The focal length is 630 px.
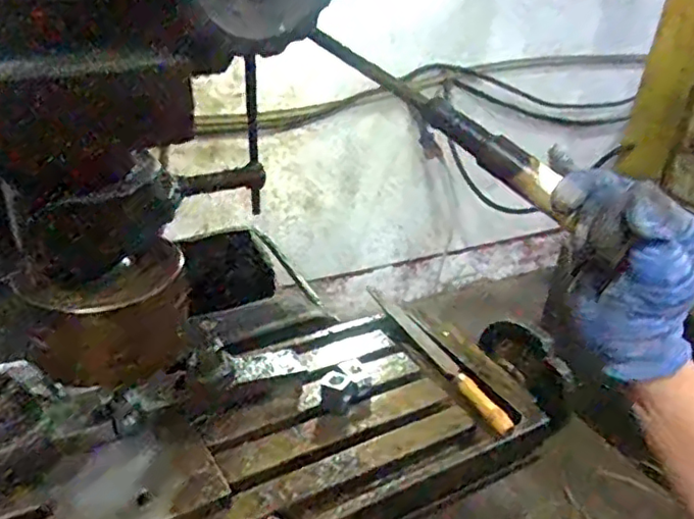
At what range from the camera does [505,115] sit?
2253 millimetres

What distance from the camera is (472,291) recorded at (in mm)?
2639

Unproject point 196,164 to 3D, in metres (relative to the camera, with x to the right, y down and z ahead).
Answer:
(-0.426, -0.269, 1.793)

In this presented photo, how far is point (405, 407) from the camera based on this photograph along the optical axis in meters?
0.66

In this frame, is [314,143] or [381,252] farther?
[381,252]

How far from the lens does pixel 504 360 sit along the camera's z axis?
81.4cm

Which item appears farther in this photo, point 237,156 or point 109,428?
point 237,156

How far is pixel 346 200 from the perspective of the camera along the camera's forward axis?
2.13 meters

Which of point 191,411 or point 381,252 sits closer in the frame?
point 191,411

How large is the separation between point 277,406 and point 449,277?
200.2 centimetres

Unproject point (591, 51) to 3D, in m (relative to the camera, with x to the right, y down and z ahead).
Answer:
(0.858, -0.731, 2.228)

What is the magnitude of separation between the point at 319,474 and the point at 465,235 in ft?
6.47

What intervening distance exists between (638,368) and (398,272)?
203.2cm

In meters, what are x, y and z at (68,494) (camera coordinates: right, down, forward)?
(-0.222, 0.187, 0.502)

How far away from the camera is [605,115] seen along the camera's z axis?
8.273ft

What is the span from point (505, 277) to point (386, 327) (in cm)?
189.2

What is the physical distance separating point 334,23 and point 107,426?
199.5 centimetres

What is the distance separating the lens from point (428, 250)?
2431mm

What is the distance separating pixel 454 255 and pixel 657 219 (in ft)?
7.11

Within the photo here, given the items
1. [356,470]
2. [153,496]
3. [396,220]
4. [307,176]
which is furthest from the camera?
[396,220]

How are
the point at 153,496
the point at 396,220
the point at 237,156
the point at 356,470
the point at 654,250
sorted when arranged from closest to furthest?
the point at 654,250 → the point at 153,496 → the point at 356,470 → the point at 237,156 → the point at 396,220

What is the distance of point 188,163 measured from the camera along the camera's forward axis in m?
1.78

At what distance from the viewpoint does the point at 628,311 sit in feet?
1.18
